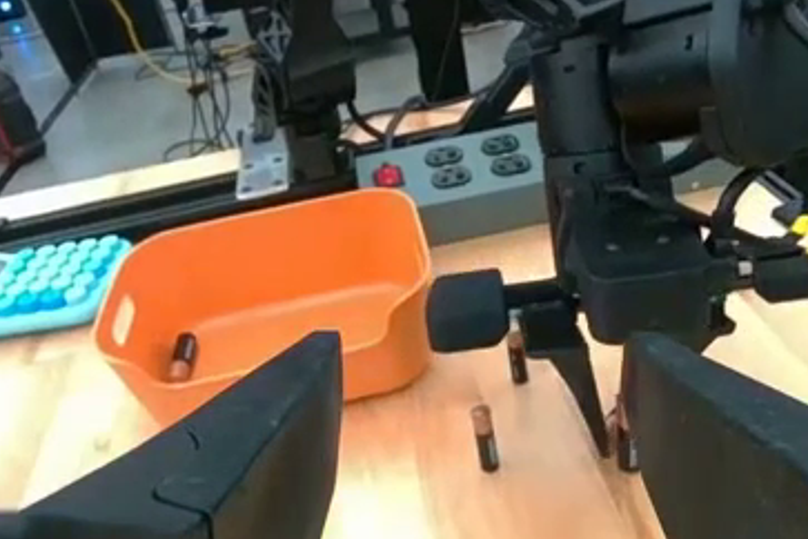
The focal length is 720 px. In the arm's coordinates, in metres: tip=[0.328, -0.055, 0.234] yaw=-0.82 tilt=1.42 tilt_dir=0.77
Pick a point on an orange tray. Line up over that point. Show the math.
Orange tray: pixel (265, 275)
Going straight down, the gripper lands: below the image
Error right in the image ≈ -0.169 m
Error up in the image ≈ 0.368 m
Image right, in the arm's axes = (cos(yaw), sin(yaw)) = (cos(-0.82), sin(-0.82)) = (0.682, -0.731)
Image up, in the arm's axes = (-sin(yaw), cos(yaw)) = (0.731, 0.682)
Move = error right × image right + error up × image up = -0.169 × (0.682, -0.731) + 0.368 × (0.731, 0.682) = (0.154, 0.375) m
New position = tip + move = (0.328, -0.055) + (0.154, 0.375) = (0.482, 0.320) m
Distance to move = √(0.154² + 0.375²) = 0.405 m
Already lined up (within 0.02 m)? 0.405 ≥ 0.02, so no
